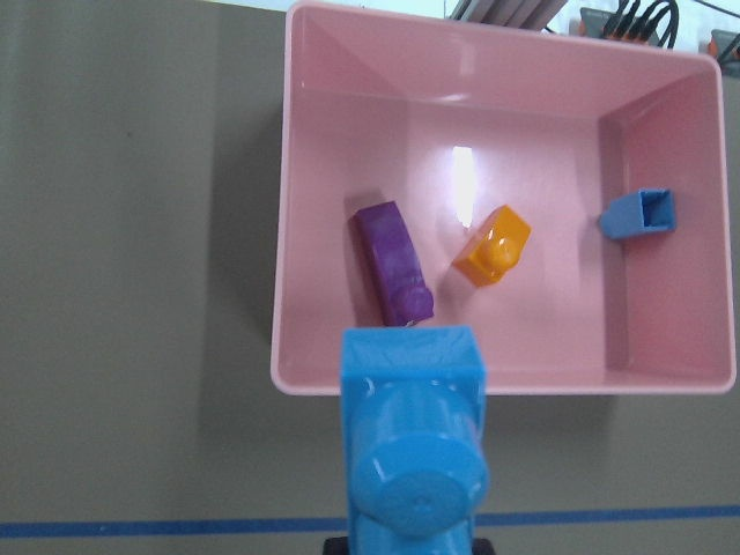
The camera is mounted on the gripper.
| closest to lens, the point at (518, 347) or the point at (69, 362) | The point at (69, 362). |
| the point at (276, 98) depth from viewpoint | 44 centimetres. |
| the point at (178, 493) depth value | 39 centimetres. |
| the point at (276, 98) to the point at (518, 347) dist | 29 centimetres. |
| measured depth of the point at (578, 214) | 48 centimetres. |
| depth to the point at (665, 117) | 44 centimetres. |
| the point at (362, 509) range from camera | 14 centimetres. |
